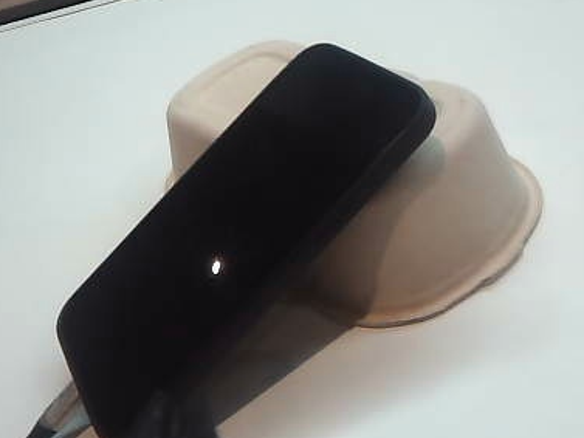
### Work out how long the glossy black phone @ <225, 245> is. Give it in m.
The real-world length of the glossy black phone @ <225, 245> comes to approximately 0.161 metres.

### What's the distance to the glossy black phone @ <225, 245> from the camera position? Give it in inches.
The glossy black phone @ <225, 245> is at a depth of 10.0 inches.

